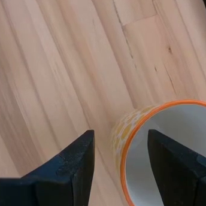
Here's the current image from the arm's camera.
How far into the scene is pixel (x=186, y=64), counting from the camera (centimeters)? It's about 22.8 centimeters away.
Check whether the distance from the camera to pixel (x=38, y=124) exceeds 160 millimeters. Yes
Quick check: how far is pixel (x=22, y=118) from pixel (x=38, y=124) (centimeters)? About 1.8 centimeters.
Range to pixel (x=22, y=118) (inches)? Estimated at 8.0 inches.
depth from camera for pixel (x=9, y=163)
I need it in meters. 0.200 meters, roughly.
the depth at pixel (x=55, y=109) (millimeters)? The depth is 208 millimeters.
